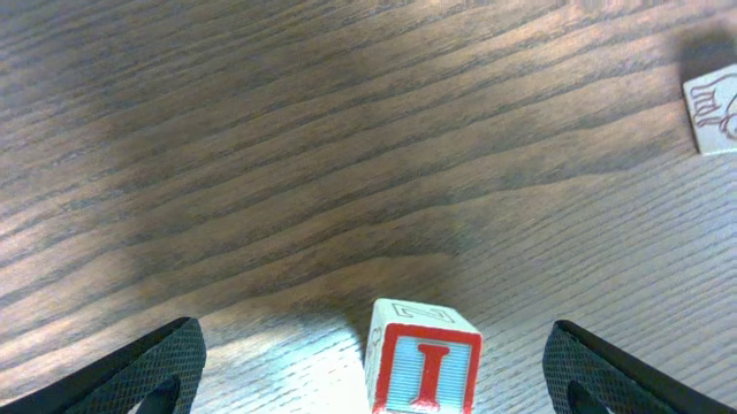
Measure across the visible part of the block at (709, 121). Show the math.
Actual size ≈ 3.0 cm
Edges: (709, 74), (709, 153)
Apparent size = 153 - 74 = 79 px
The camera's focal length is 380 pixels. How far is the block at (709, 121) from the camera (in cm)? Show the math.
Distance = focal length * actual size / apparent size = 380 * 3.0 / 79 = 14.4 cm
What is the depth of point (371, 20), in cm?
14.2
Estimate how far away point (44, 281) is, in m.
0.13
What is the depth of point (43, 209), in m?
0.13
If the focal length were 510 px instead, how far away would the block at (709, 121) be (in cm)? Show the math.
Distance = focal length * actual size / apparent size = 510 * 3.0 / 79 = 19.4 cm
